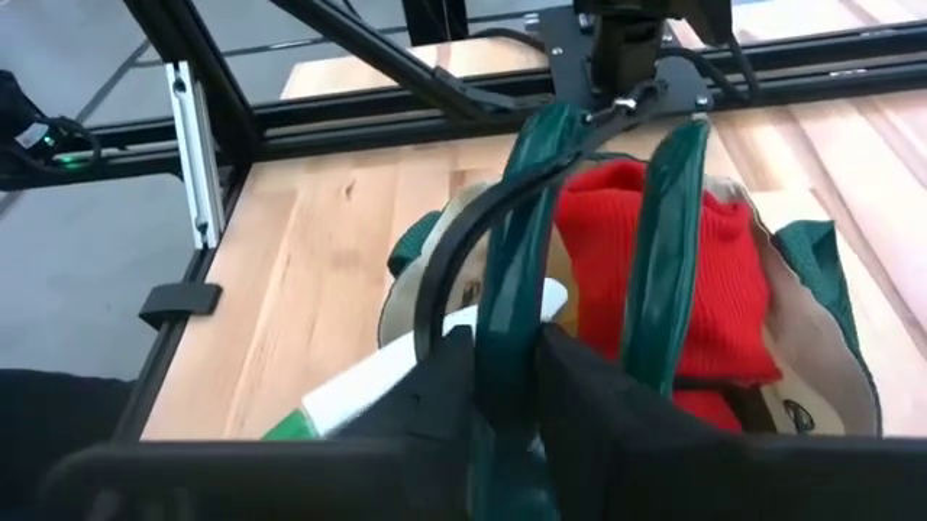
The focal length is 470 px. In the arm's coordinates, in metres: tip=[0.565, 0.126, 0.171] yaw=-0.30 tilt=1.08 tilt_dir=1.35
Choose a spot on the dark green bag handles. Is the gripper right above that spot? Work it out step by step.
Dark green bag handles: at (516, 216)
Going straight down, the gripper lands at: (505, 342)
Error right in the image ≈ 0.005 m
Error up in the image ≈ 0.018 m
Image right, in the arm's axes = (cos(yaw), sin(yaw)) = (cos(-0.30), sin(-0.30)) = (0.955, -0.296)
Image up, in the arm's axes = (-sin(yaw), cos(yaw)) = (0.296, 0.955)
Move = error right × image right + error up × image up = 0.005 × (0.955, -0.296) + 0.018 × (0.296, 0.955) = (0.010, 0.016) m
New position = tip + move = (0.565, 0.126) + (0.010, 0.016) = (0.575, 0.142) m
Distance to move = √(0.010² + 0.016²) = 0.019 m
Lined up (within 0.02 m)? 0.019 < 0.02, so yes
